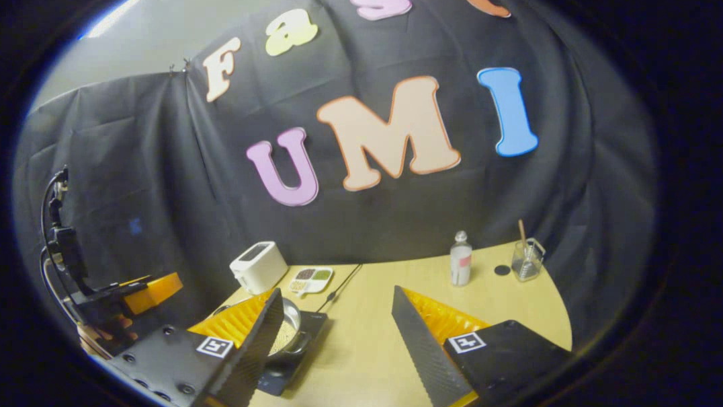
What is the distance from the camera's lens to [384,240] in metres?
0.767

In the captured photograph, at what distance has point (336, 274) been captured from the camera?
792 mm

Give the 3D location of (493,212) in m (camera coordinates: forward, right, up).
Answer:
(0.639, 0.455, -0.035)

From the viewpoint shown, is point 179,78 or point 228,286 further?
point 228,286

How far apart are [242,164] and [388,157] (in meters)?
0.595

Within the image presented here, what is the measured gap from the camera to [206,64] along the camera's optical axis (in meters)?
0.521

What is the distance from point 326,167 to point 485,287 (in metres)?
0.675

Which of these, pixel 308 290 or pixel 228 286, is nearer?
pixel 308 290

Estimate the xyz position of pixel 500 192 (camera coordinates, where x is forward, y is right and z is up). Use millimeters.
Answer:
(610, 465, 37)

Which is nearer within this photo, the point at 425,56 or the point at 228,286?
the point at 425,56

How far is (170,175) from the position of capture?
24.88 inches

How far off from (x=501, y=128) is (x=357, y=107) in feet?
1.536

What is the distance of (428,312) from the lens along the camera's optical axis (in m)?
0.106

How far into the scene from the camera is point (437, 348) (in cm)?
7.0

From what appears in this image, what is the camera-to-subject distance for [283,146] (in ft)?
2.358

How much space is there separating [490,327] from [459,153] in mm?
627

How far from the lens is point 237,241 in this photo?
93.5 cm

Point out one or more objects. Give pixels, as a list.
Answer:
- pot (289, 329)
